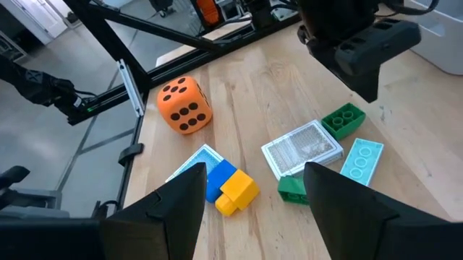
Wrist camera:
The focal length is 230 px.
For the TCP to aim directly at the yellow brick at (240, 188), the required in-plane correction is 0.0 centimetres left and 11.8 centimetres down.
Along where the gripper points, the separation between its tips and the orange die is 30.8 centimetres.
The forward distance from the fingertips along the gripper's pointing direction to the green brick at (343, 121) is 20.9 centimetres.
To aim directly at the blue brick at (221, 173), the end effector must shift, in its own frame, down.
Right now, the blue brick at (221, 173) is 22.3 centimetres from the gripper tips.
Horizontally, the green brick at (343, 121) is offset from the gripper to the right.
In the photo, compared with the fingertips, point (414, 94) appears higher.
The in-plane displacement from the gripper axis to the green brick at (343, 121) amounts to 14.2 centimetres right and 4.5 centimetres down.
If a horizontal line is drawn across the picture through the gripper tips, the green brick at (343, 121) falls above it.
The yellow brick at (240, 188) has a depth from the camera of 29.8 centimetres.
